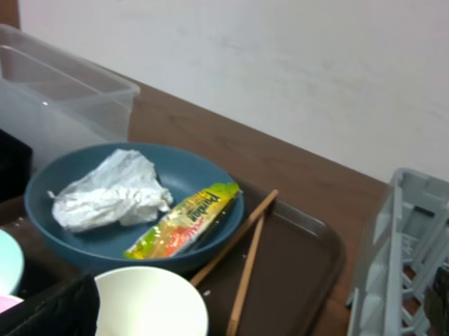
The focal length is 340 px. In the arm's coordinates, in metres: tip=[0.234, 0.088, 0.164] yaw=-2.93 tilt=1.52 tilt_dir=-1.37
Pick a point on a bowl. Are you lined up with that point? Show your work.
Bowl: at (100, 240)
Where the gripper would land, going straight down: below the picture
Gap right in the picture ≈ -0.125 m
Gap up in the picture ≈ 0.186 m
Picture right, in the arm's axes = (cos(yaw), sin(yaw)) = (cos(-2.93), sin(-2.93)) = (-0.978, -0.210)
Picture up, in the arm's axes = (-sin(yaw), cos(yaw)) = (0.210, -0.978)
Move = gap right × picture right + gap up × picture up = -0.125 × (-0.978, -0.210) + 0.186 × (0.210, -0.978) = (0.161, -0.156) m
Goal = tip + move = (0.234, 0.088) + (0.161, -0.156) = (0.395, -0.068) m
Length of the move = √(0.161² + (-0.156)²) = 0.224 m
Lined up (within 0.02 m)? 0.224 ≥ 0.02, so no
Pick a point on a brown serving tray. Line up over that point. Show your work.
Brown serving tray: at (300, 256)
Where the gripper would land, going straight down: below the picture
Gap right in the picture ≈ 0.078 m
Gap up in the picture ≈ 0.222 m
Picture right, in the arm's axes = (cos(yaw), sin(yaw)) = (cos(-2.93), sin(-2.93)) = (-0.978, -0.210)
Picture up, in the arm's axes = (-sin(yaw), cos(yaw)) = (0.210, -0.978)
Move = gap right × picture right + gap up × picture up = 0.078 × (-0.978, -0.210) + 0.222 × (0.210, -0.978) = (-0.030, -0.233) m
Goal = tip + move = (0.234, 0.088) + (-0.030, -0.233) = (0.204, -0.145) m
Length of the move = √((-0.030)² + (-0.233)²) = 0.235 m
Lined up before moving (within 0.02 m)? 0.235 ≥ 0.02, so no
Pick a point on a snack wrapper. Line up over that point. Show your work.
Snack wrapper: at (180, 227)
Where the gripper would land, going straight down: below the picture
Gap right in the picture ≈ -0.052 m
Gap up in the picture ≈ 0.202 m
Picture right, in the arm's axes = (cos(yaw), sin(yaw)) = (cos(-2.93), sin(-2.93)) = (-0.978, -0.210)
Picture up, in the arm's axes = (-sin(yaw), cos(yaw)) = (0.210, -0.978)
Move = gap right × picture right + gap up × picture up = -0.052 × (-0.978, -0.210) + 0.202 × (0.210, -0.978) = (0.093, -0.187) m
Goal = tip + move = (0.234, 0.088) + (0.093, -0.187) = (0.327, -0.099) m
Length of the move = √(0.093² + (-0.187)²) = 0.209 m
Lined up before moving (within 0.02 m)? 0.209 ≥ 0.02, so no
